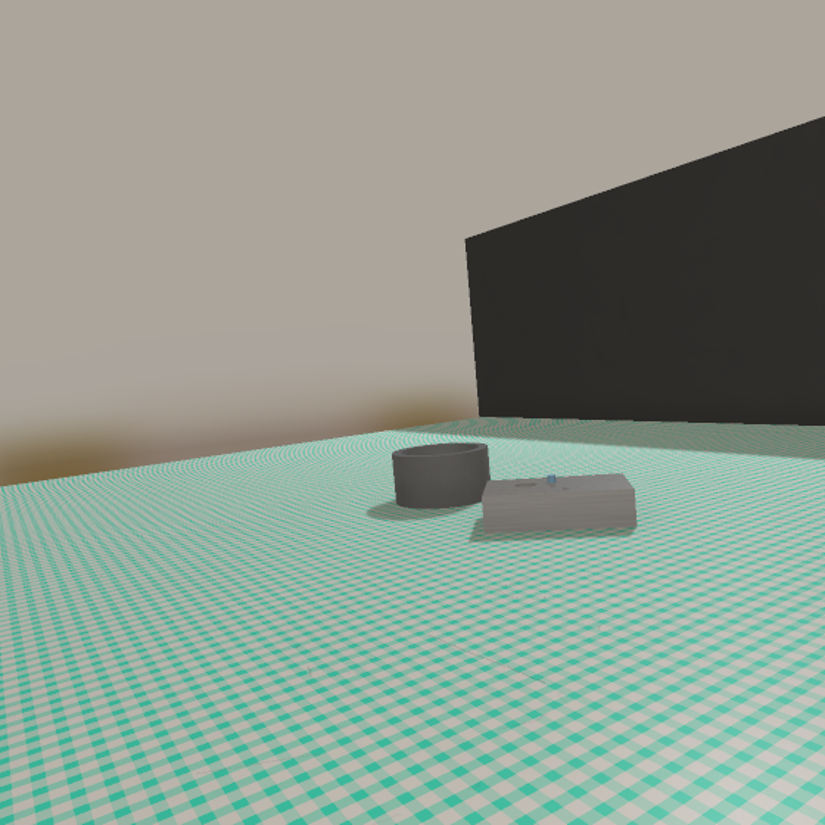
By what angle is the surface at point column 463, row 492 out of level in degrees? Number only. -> 90
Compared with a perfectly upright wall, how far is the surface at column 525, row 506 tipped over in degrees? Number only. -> 0
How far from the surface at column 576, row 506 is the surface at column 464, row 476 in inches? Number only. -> 5.4
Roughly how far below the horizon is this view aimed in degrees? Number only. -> 4
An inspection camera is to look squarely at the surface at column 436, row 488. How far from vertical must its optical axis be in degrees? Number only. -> 90
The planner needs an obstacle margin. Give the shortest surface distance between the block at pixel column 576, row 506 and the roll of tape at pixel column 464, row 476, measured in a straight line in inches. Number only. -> 1.7
